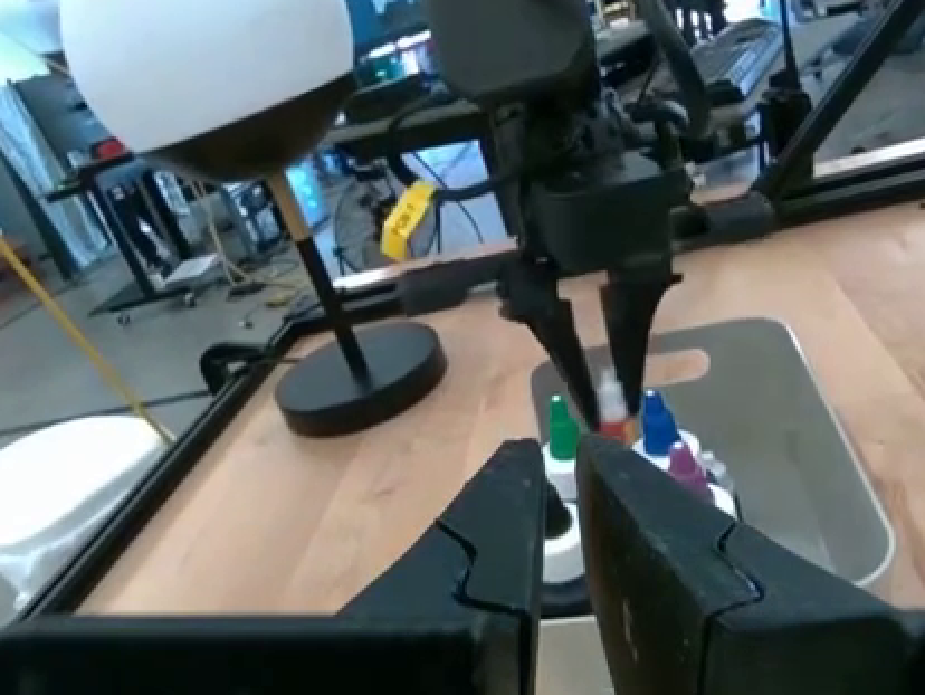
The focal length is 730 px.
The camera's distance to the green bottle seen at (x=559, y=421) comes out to 30.1cm.
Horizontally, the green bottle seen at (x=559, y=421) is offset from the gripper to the right.
